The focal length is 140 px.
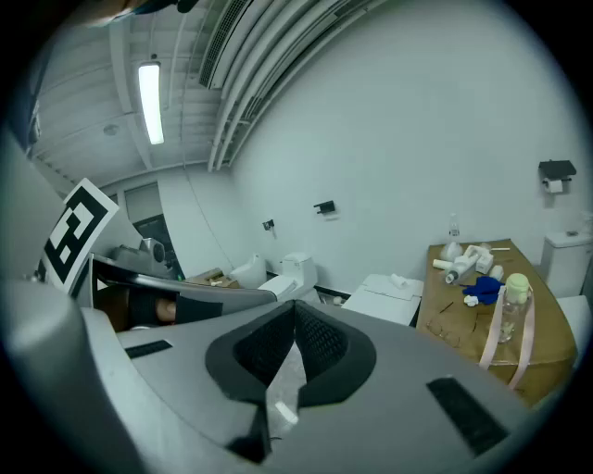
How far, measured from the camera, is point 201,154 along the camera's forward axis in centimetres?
234.1

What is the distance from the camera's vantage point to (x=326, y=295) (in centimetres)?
165.2

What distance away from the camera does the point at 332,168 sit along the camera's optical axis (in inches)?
45.60

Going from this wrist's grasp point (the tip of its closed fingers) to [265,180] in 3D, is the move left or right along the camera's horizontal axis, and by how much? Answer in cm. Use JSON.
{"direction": "left", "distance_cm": 44.3}

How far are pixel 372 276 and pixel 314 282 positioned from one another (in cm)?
68.7

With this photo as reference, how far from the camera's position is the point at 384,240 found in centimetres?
100.3

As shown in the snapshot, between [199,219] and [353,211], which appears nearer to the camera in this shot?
[353,211]

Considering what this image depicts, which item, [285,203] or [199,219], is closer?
[285,203]

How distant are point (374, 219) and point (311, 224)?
2.291 ft

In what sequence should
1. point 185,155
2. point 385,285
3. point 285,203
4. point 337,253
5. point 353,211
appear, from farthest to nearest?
point 185,155 → point 285,203 → point 337,253 → point 353,211 → point 385,285

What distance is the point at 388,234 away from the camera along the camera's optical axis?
963 millimetres

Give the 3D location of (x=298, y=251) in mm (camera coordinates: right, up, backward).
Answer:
(42, -247, -1893)

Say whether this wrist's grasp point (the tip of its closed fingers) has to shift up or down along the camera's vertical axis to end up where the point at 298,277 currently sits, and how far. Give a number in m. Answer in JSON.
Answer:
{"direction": "down", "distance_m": 0.415}

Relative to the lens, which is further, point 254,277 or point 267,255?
point 267,255

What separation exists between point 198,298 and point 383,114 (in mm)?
1258

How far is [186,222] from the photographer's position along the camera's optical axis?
234.4 centimetres

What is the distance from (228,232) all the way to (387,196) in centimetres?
288.3

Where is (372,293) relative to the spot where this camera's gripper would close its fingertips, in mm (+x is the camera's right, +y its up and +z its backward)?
(489, -320, -662)

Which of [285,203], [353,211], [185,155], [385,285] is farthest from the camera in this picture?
[185,155]

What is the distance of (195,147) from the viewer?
209.0cm

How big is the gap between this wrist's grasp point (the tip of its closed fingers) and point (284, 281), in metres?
1.379

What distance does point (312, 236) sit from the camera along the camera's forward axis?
1609mm

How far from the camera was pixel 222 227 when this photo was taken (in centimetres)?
277.1

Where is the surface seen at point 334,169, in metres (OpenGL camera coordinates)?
(0.345, 0.559, -1.143)

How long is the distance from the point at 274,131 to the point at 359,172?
4.024 ft

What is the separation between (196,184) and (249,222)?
141.3cm

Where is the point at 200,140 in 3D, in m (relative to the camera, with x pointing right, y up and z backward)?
(-1.727, 1.694, -1.968)
